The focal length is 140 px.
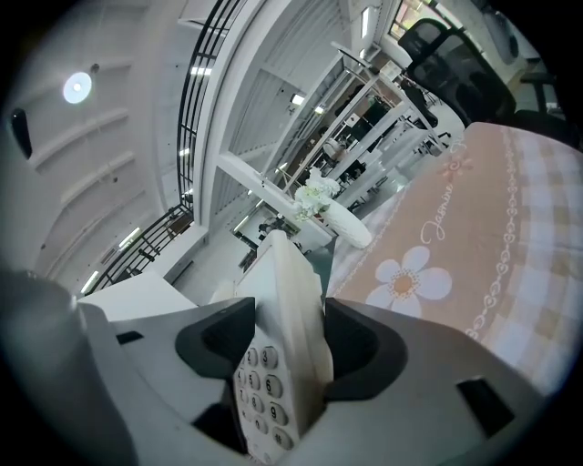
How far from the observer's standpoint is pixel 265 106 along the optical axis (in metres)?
2.171

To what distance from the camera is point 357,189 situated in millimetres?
1759

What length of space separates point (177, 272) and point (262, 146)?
4.581 meters

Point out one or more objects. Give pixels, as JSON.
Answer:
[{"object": "telephone", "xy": [272, 364]}]

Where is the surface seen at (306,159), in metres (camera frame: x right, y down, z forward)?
(0.213, -0.897, 1.596)

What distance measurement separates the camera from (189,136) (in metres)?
2.102

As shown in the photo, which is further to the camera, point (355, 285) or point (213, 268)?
point (213, 268)

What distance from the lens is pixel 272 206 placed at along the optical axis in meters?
2.172

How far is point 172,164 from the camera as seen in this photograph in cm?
458.9

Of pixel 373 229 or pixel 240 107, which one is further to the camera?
pixel 240 107

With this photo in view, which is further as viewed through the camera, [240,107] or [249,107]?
[249,107]

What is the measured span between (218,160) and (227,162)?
0.647 feet

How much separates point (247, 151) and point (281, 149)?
173.1cm

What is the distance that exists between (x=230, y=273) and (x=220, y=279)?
414 mm

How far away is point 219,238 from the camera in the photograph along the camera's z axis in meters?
4.873

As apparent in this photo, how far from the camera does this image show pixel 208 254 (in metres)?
4.402

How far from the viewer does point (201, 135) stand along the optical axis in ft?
5.288

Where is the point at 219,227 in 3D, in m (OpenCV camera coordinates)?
(-2.760, -0.121, 5.019)
